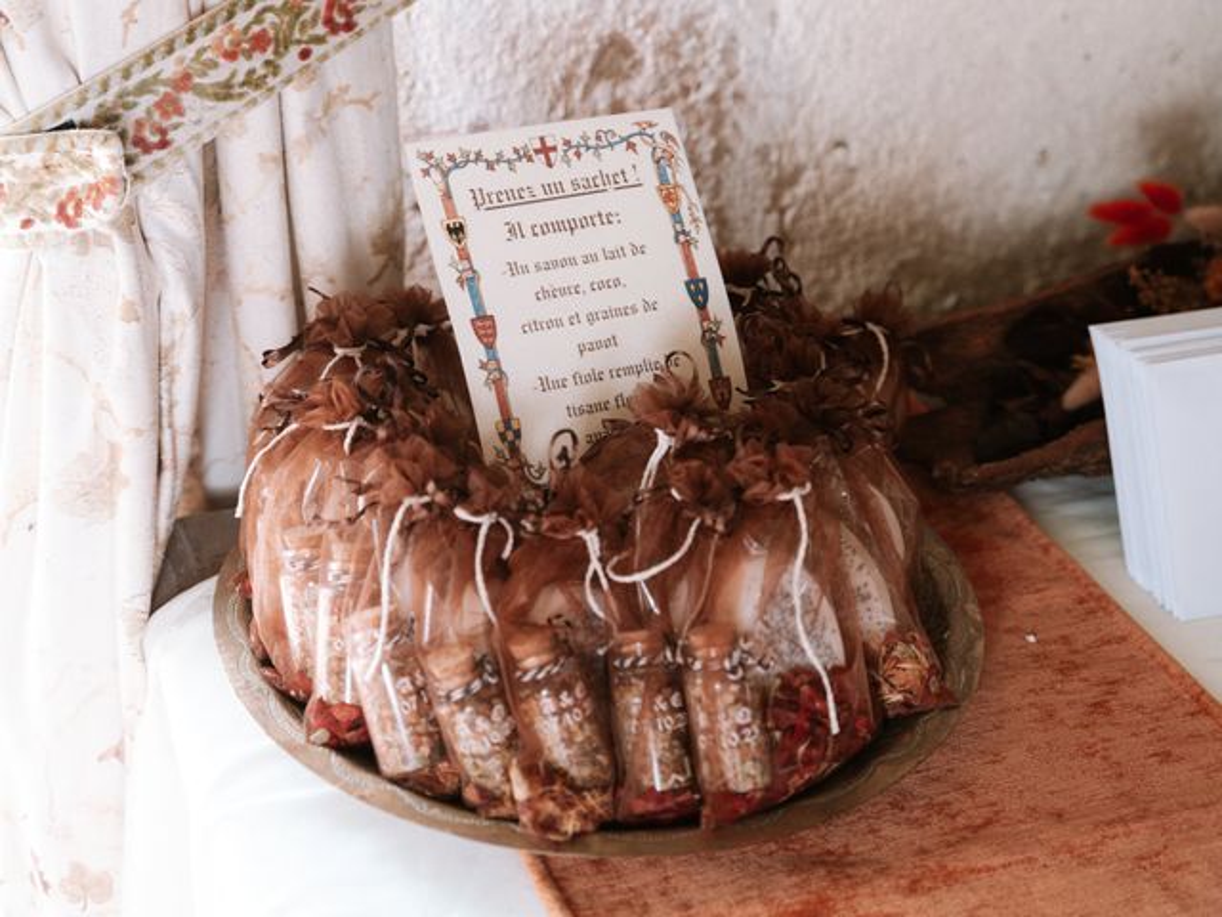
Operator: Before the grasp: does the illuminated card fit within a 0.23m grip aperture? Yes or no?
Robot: yes
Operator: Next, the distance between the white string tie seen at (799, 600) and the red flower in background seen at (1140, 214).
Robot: roughly 0.421m
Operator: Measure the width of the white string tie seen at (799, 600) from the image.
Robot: roughly 0.003m
